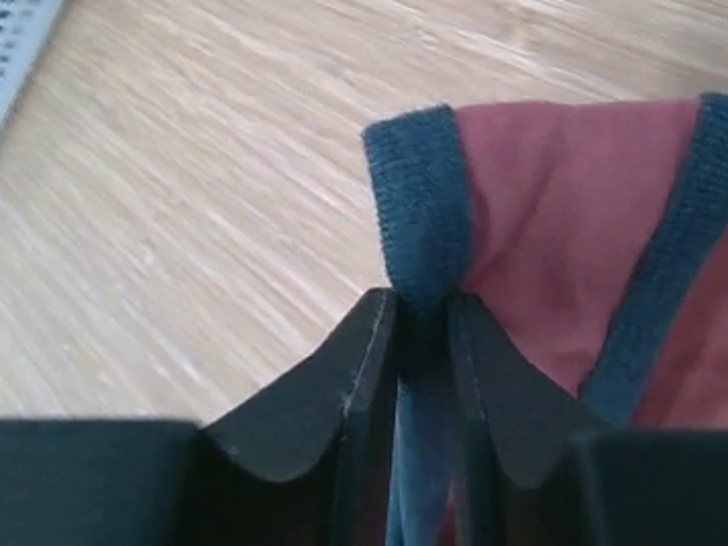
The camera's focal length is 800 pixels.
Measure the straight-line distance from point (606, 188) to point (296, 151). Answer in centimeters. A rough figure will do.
It comes to 17 cm.
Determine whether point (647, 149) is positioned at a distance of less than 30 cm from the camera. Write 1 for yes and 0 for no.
1
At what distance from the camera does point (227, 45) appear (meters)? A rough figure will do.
Roughly 0.33 m from the viewpoint.
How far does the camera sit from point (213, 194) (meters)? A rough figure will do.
Somewhere near 0.34 m.
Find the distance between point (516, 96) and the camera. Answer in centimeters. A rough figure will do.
About 23 cm from the camera.
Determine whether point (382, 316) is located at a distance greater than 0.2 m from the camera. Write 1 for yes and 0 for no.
0
